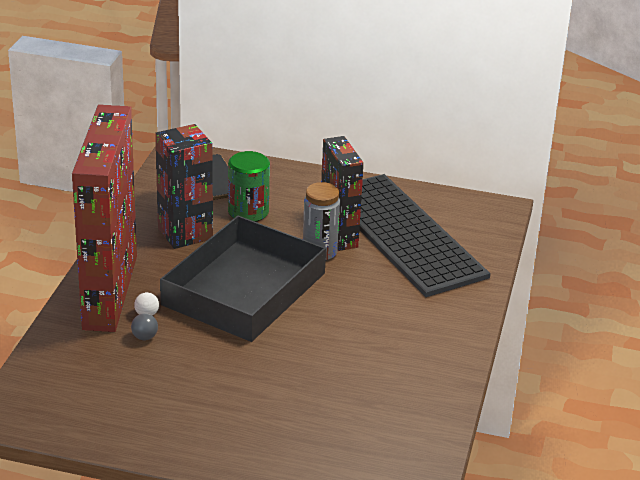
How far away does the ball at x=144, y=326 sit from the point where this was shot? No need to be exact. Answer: about 2.3m
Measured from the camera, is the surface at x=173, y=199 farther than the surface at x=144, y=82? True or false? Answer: false
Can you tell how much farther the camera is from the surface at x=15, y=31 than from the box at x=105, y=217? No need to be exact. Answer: about 2.6m
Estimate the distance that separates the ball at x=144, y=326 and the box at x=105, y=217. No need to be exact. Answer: about 0.2m
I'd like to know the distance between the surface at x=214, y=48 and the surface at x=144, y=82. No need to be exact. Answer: about 1.7m
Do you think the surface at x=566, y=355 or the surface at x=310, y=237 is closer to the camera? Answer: the surface at x=310, y=237
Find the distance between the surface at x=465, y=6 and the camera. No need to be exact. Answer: about 2.8m
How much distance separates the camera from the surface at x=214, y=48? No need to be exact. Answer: about 2.9m
